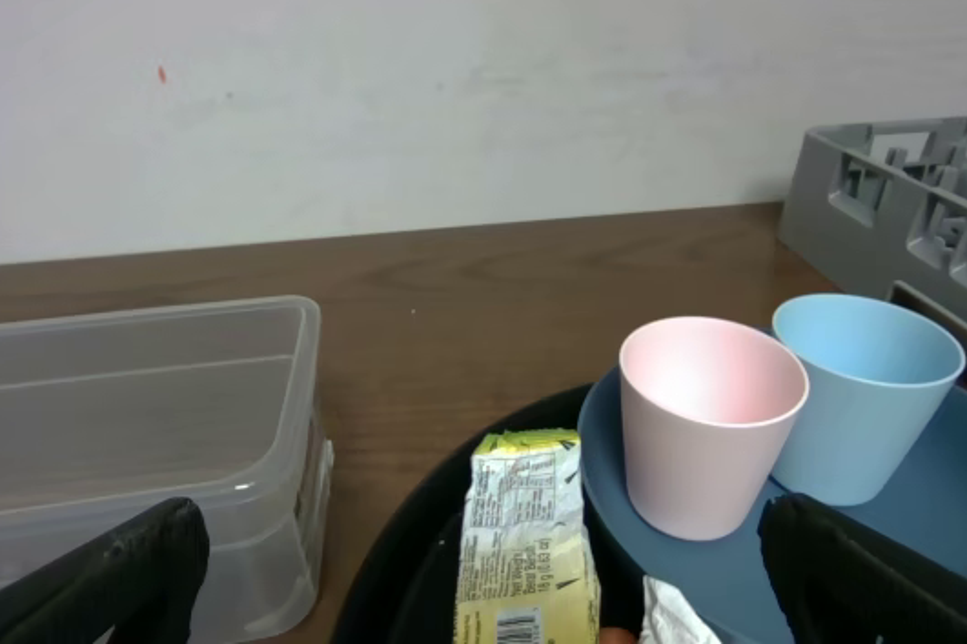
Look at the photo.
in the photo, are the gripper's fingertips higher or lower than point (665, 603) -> higher
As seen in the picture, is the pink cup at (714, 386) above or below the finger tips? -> above
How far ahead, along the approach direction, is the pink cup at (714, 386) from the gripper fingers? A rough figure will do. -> ~7in
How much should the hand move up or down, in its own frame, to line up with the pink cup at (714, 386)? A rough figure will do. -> 3in down
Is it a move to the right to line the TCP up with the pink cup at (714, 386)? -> yes
